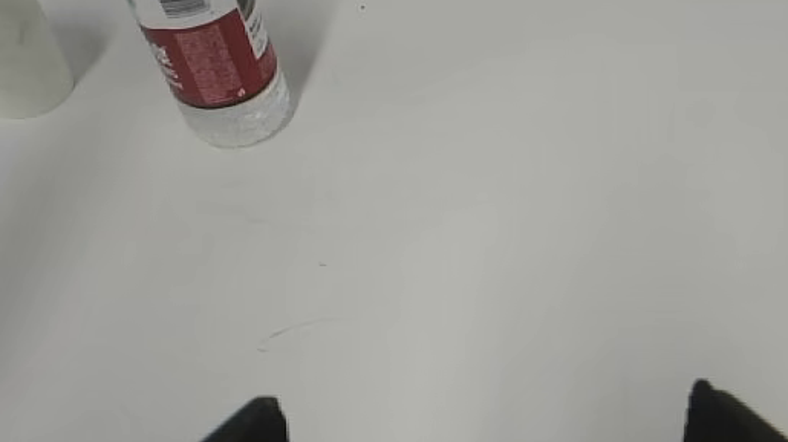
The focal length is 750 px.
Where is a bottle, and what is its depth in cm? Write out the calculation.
Pixel: (207, 46)
Edges: (154, 57), (256, 9)
Size in the image = √((256 − 154)² + (57 − 9)²) = 113 px
Real size ≈ 5.7 cm
Distance = focal length × real size / size in the image = 750 × 5.7 / 113 = 37.8 cm
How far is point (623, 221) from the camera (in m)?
0.409
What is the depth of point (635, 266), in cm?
39.0
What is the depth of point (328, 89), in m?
0.477
